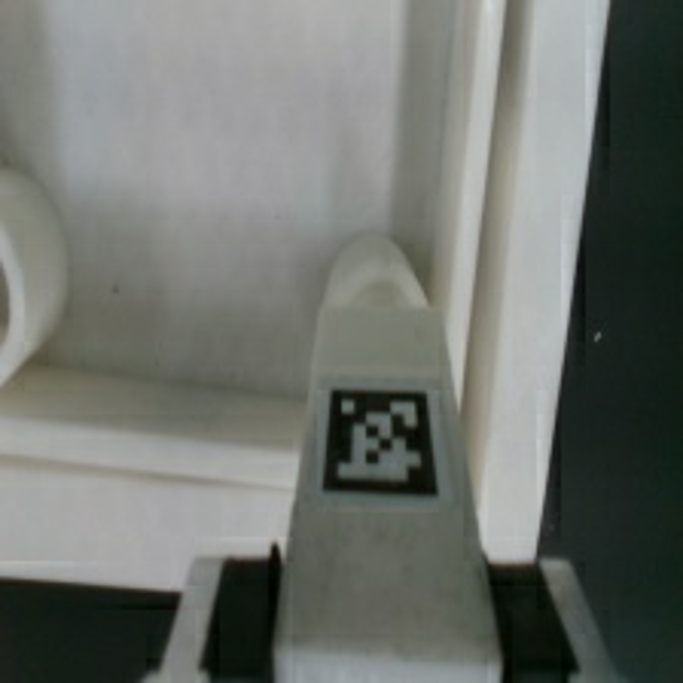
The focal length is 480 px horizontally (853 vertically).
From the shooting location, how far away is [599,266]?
169 mm

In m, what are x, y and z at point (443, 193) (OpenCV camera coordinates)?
(0.030, -0.025, 0.150)

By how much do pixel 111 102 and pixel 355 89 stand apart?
0.07 metres

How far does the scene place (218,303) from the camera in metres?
0.16

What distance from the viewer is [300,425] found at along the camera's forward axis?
151 mm

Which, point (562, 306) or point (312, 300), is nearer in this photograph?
point (562, 306)

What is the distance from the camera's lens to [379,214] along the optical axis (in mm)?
157

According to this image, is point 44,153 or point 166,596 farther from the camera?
point 166,596

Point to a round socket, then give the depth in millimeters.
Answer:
(25, 275), 130 millimeters

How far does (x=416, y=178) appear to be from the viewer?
0.512ft

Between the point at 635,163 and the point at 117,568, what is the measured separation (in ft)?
0.59

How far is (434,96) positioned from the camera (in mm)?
152

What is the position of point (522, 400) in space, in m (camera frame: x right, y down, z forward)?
(0.052, 0.011, 0.143)

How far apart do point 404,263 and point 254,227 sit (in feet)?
0.16

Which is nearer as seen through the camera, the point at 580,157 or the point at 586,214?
the point at 580,157

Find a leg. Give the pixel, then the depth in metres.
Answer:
(379, 382), 0.089 metres

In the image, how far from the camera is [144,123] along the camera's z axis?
5.79 inches

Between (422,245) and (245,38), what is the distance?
6.6cm

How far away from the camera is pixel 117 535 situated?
0.14 meters
